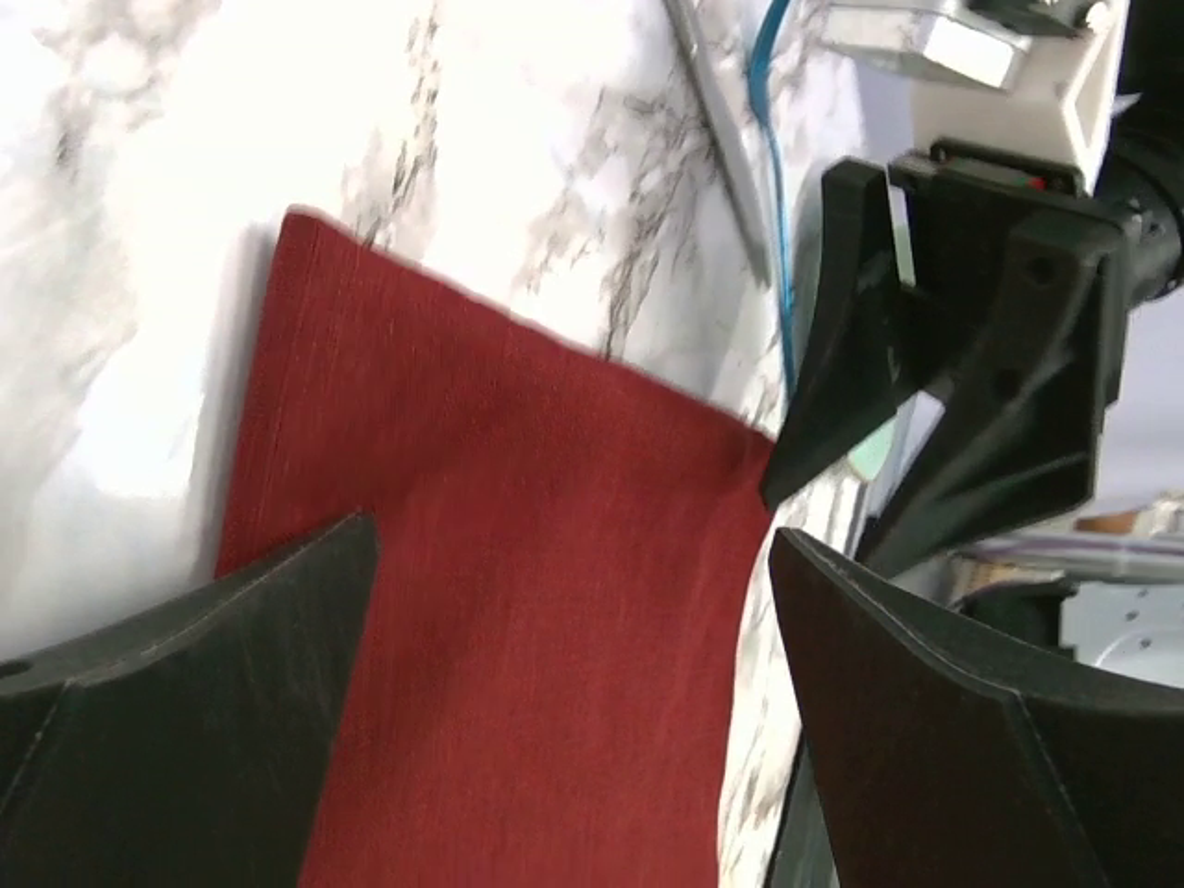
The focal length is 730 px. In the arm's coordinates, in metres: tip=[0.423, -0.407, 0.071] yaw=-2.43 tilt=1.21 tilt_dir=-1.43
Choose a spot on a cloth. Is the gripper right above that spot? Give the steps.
Cloth: pixel (568, 509)
Going straight down, the gripper lands at: (439, 535)
Error right in the picture ≈ 0.052 m
Error up in the picture ≈ 0.004 m
Picture right, in the arm's axes = (cos(yaw), sin(yaw)) = (cos(-2.43), sin(-2.43)) = (-0.757, -0.653)
Picture up, in the arm's axes = (-sin(yaw), cos(yaw)) = (0.653, -0.757)
Move = error right × picture right + error up × picture up = 0.052 × (-0.757, -0.653) + 0.004 × (0.653, -0.757) = (-0.037, -0.037) m
Target = tip + move = (0.423, -0.407) + (-0.037, -0.037) = (0.386, -0.444) m
Distance to move = √((-0.037)² + (-0.037)²) = 0.052 m
Lined up (within 0.02 m)? 0.052 ≥ 0.02, so no
